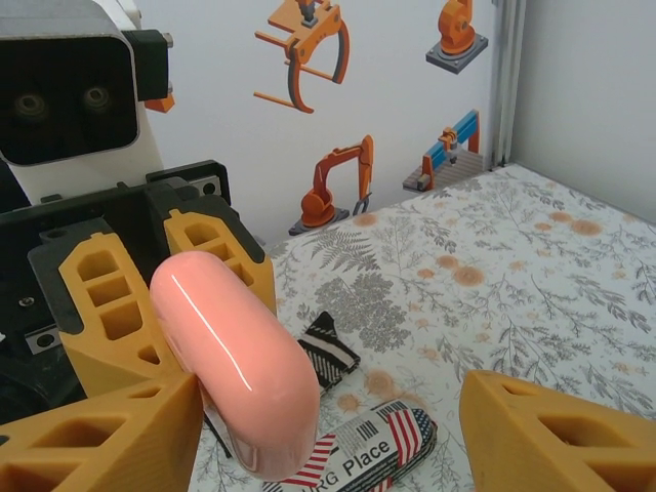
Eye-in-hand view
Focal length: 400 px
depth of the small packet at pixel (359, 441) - 34.4cm
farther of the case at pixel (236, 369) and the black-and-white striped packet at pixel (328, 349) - the black-and-white striped packet
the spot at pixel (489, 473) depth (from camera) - 7.9cm
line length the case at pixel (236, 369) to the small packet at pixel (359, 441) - 30.1cm
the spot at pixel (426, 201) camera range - 71.8cm
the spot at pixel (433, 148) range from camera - 79.7cm
